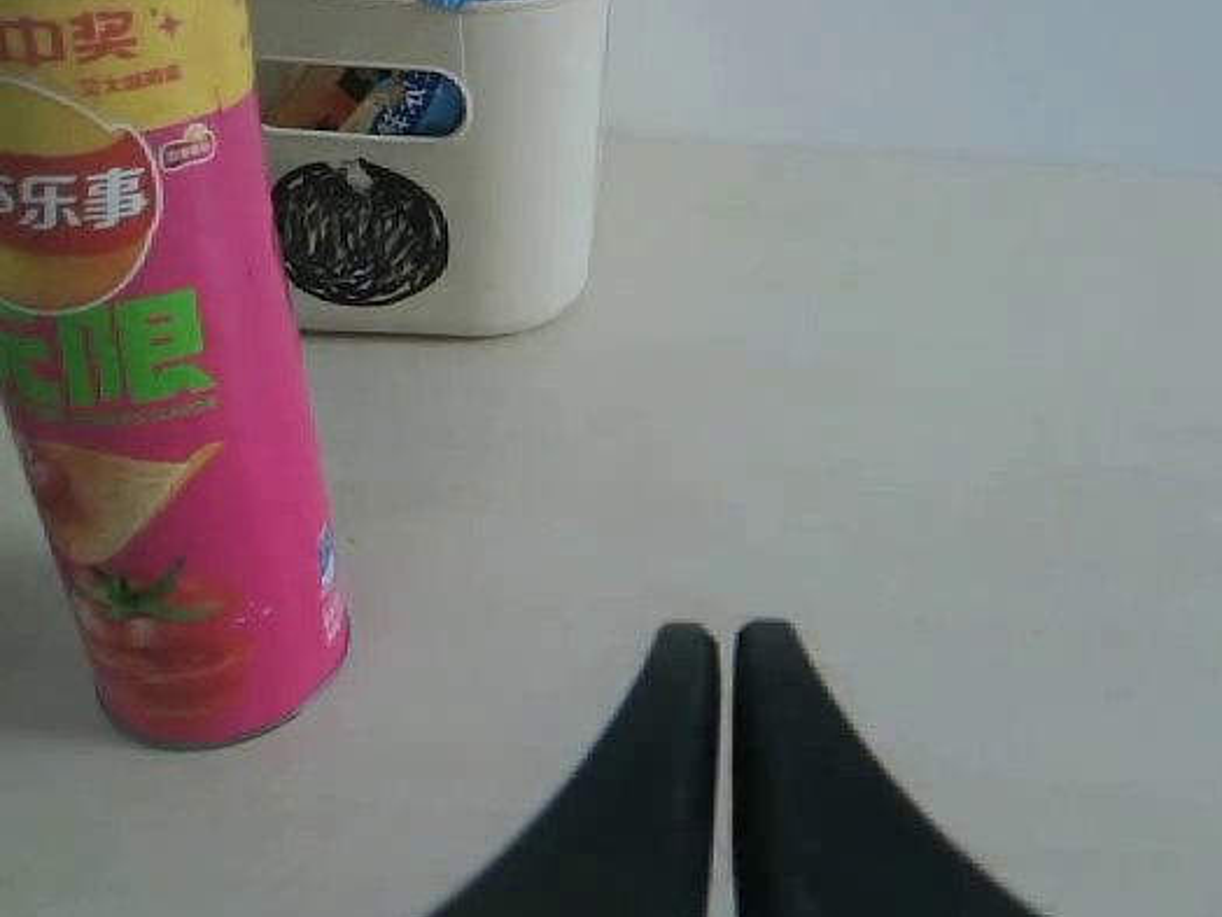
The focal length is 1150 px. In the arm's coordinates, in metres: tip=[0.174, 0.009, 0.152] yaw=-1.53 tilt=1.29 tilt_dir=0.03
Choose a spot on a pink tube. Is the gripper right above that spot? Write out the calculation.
Pink tube: pixel (141, 351)
Going straight down, the gripper lands: below the picture
Offset right in the picture ≈ -0.122 m
Offset up in the picture ≈ 0.122 m
Picture right, in the arm's axes = (cos(yaw), sin(yaw)) = (cos(-1.53), sin(-1.53)) = (0.041, -0.999)
Picture up, in the arm's axes = (-sin(yaw), cos(yaw)) = (0.999, 0.041)
Move = offset right · picture right + offset up · picture up = -0.122 · (0.041, -0.999) + 0.122 · (0.999, 0.041) = (0.117, 0.127) m
Goal = tip + move = (0.174, 0.009) + (0.117, 0.127) = (0.291, 0.136) m
Distance to move = √(0.117² + 0.127²) = 0.173 m
Lined up (within 0.02 m)? 0.173 ≥ 0.02, so no
